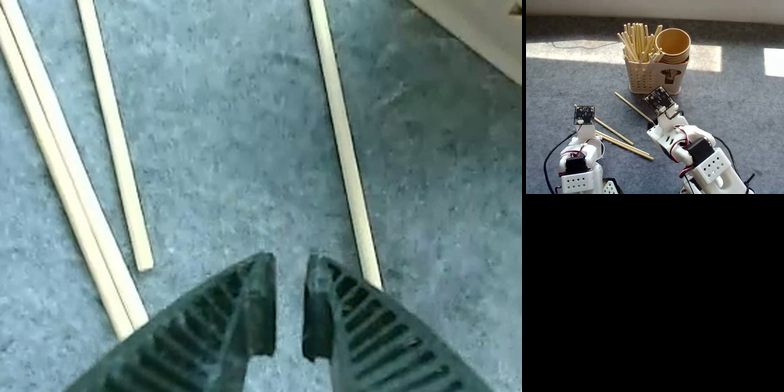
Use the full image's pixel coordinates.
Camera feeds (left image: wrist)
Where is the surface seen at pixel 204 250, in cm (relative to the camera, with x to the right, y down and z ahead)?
(-2.0, 1.9, 22.7)

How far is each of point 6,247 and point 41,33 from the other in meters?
0.081

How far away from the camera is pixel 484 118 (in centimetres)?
23.1

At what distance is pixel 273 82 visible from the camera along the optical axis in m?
0.238

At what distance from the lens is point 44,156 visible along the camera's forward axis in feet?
0.764

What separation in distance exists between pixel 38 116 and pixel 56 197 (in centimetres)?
3.0

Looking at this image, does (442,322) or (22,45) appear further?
(22,45)

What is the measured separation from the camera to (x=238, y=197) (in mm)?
230

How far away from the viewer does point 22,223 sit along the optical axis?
23.0 centimetres

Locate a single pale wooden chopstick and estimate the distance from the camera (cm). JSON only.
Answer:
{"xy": [334, 94], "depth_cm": 23.3}

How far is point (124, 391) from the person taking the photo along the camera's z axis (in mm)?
92

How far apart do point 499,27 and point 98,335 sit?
6.92 inches

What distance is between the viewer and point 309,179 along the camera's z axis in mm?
230

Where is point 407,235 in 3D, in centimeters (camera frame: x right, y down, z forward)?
(5.2, 1.4, 22.4)

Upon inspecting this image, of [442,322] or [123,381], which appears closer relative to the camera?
[123,381]

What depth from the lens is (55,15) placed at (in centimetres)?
24.8

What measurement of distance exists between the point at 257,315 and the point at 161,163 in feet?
0.402

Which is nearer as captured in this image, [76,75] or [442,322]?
[442,322]
